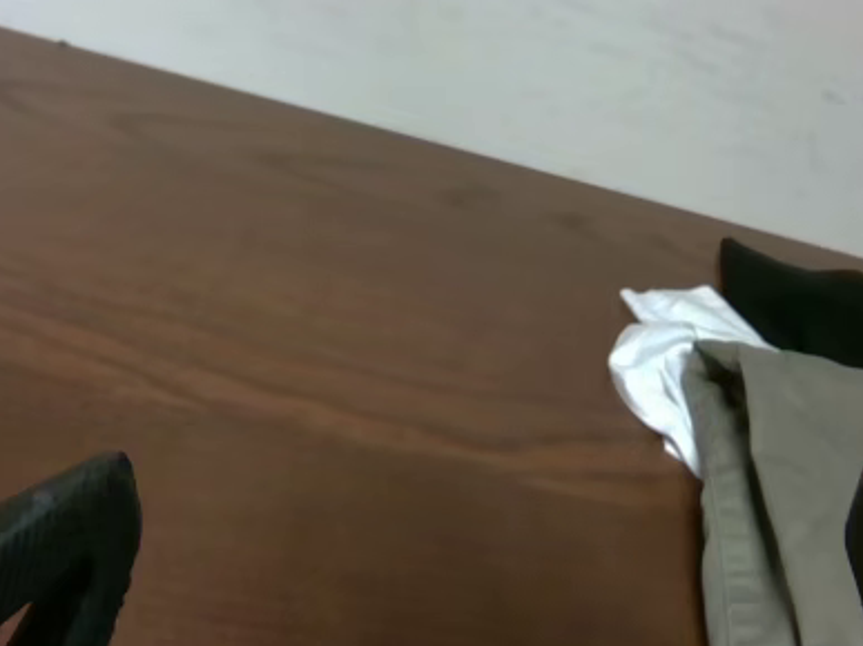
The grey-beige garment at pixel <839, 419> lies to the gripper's right.
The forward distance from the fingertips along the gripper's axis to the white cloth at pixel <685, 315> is 13.3 inches.
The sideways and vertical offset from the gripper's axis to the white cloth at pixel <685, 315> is 4.8 inches right and 6.3 inches down.
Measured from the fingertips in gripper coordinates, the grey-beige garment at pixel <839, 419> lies 6.2 inches right, 5.3 inches down and 7.8 inches forward.
